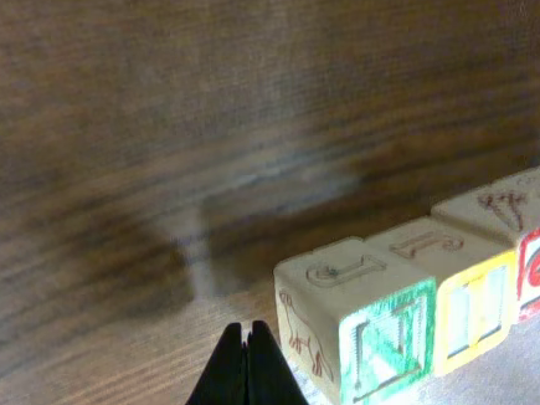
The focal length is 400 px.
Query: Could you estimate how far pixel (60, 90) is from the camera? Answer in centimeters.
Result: Looks like 8.0 centimeters.
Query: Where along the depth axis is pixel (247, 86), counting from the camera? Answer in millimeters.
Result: Somewhere near 99 millimeters.
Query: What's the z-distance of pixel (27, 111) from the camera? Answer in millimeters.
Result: Roughly 78 millimeters.
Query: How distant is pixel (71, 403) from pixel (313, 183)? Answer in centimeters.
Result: The distance is about 8.4 centimeters.
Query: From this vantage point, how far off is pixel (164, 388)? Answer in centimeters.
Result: It's about 10.8 centimeters away.
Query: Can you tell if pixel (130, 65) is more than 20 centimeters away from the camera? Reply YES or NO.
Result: NO
